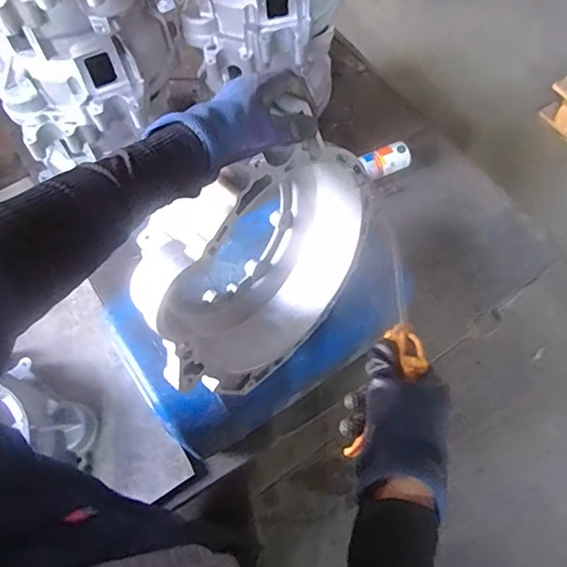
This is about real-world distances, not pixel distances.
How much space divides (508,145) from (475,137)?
0.125 meters

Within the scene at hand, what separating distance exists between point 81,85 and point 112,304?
0.394m

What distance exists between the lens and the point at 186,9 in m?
1.019

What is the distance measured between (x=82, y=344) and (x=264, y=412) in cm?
42.3

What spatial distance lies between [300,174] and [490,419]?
1060 mm

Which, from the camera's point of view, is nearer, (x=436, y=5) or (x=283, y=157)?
(x=283, y=157)

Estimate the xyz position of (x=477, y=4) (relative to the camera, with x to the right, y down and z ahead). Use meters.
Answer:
(0.747, -1.076, 2.033)

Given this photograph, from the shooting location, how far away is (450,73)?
2058 millimetres

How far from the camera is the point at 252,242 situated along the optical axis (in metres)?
0.874

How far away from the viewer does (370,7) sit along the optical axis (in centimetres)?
221.8

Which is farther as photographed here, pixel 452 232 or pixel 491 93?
pixel 491 93

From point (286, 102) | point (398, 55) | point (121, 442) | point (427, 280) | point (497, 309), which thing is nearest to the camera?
point (286, 102)

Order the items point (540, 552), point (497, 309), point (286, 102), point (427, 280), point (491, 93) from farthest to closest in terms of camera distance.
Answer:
point (491, 93)
point (497, 309)
point (540, 552)
point (427, 280)
point (286, 102)

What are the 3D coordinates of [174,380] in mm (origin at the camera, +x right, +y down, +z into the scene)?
(-122, 108, 587)

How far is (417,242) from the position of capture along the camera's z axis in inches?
44.74

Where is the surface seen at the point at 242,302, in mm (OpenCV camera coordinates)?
(-61, 29, 798)

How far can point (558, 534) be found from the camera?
1310mm

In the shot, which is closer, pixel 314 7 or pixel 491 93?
pixel 314 7

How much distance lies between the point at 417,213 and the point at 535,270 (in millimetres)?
269

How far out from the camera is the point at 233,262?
86.0 centimetres

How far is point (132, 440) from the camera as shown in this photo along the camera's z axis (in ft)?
3.153

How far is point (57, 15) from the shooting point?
31.79 inches

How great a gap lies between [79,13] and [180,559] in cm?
81.9
